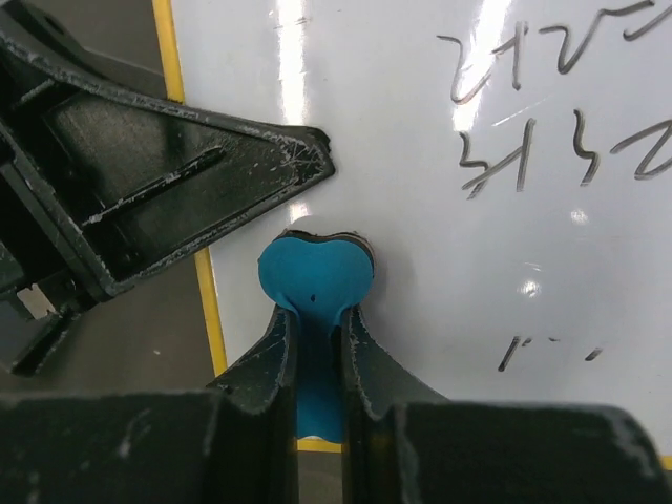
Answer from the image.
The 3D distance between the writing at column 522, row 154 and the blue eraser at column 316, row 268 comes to 0.073 m.
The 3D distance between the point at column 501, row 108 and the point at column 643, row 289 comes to 0.071 m.
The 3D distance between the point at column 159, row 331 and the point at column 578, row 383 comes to 0.230 m.
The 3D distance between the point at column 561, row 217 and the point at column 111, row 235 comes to 0.142 m.
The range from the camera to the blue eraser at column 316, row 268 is 0.130 m.
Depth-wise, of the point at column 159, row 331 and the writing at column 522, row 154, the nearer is the writing at column 522, row 154.
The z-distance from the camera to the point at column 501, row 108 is 0.124 m.
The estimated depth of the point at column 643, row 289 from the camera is 0.126 m.
